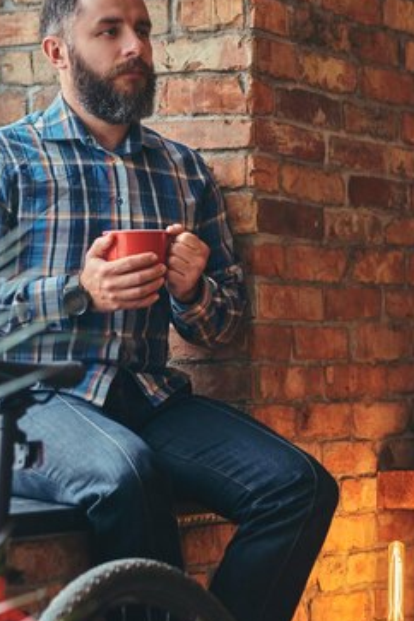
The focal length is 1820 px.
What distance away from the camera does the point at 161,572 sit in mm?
2495

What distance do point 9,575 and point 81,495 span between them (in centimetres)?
23

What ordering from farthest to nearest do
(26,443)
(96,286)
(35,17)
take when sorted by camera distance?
(35,17) → (96,286) → (26,443)

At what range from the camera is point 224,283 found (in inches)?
129

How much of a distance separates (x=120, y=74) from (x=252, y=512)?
80cm

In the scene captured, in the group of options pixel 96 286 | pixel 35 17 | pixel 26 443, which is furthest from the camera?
pixel 35 17

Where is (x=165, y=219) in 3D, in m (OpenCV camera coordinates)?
(-0.08, -0.16, 3.27)

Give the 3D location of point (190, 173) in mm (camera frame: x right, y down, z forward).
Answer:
(-30, -249, 3309)

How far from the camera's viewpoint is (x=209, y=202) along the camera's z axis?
10.9ft

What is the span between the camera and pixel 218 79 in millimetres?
3389

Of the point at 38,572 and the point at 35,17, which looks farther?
the point at 35,17

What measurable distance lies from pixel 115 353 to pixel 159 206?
302 mm

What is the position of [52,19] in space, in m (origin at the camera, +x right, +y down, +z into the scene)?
(-0.28, -0.53, 3.28)

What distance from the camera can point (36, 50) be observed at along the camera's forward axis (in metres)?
3.58

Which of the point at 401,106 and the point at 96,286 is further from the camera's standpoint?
the point at 401,106

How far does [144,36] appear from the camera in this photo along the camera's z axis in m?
3.27

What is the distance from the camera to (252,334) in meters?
3.36

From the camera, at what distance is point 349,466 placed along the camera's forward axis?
3648 millimetres

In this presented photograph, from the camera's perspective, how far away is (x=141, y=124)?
3.42 metres

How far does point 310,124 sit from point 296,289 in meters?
0.33

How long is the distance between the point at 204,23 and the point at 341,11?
0.36m

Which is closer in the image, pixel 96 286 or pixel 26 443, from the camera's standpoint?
pixel 26 443

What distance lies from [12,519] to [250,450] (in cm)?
48
